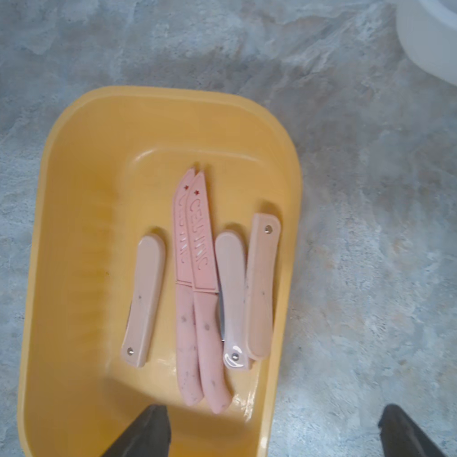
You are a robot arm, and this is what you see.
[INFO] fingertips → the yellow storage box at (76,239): 0.200 m
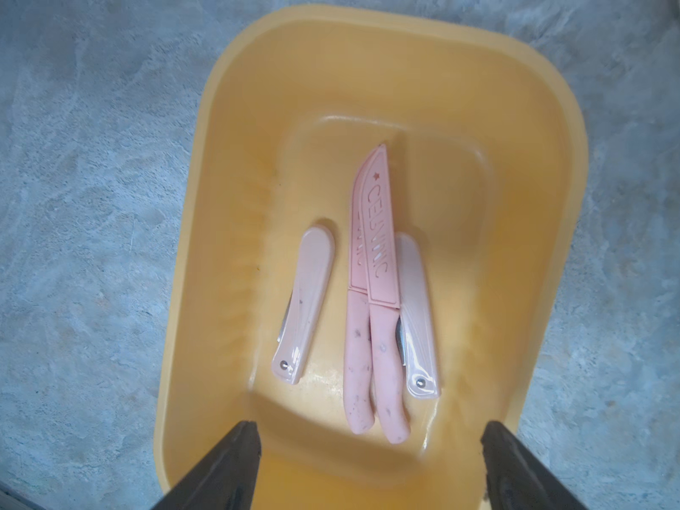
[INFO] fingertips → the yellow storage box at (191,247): 0.114 m
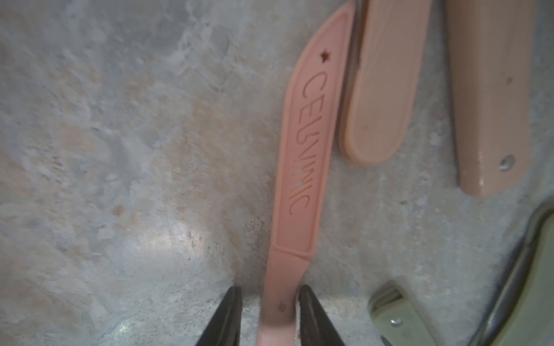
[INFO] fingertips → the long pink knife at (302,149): 0.066 m
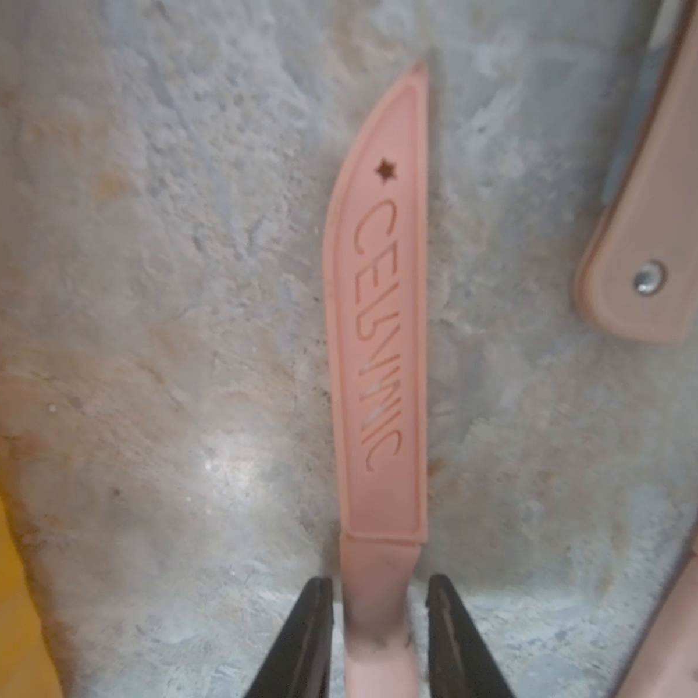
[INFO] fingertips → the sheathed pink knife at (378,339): 0.058 m
